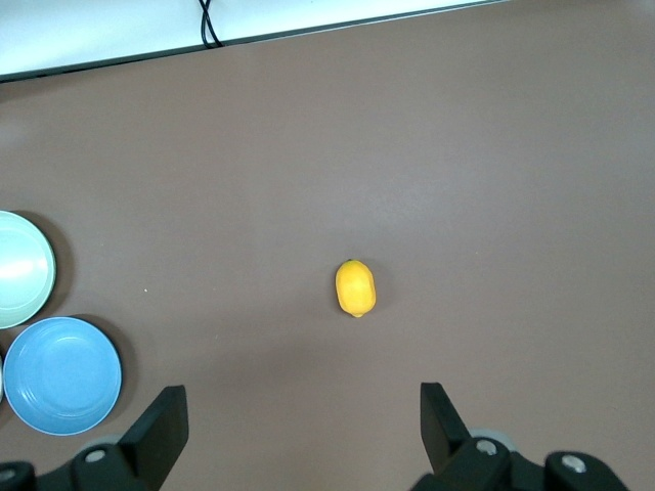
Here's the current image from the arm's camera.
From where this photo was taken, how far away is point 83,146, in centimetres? About 67.2 centimetres
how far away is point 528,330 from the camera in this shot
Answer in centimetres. About 65.2 centimetres
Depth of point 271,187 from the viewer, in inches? About 26.1 inches
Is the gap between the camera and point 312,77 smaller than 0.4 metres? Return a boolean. False
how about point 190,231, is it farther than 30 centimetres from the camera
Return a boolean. True
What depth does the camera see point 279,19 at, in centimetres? About 65.7 centimetres
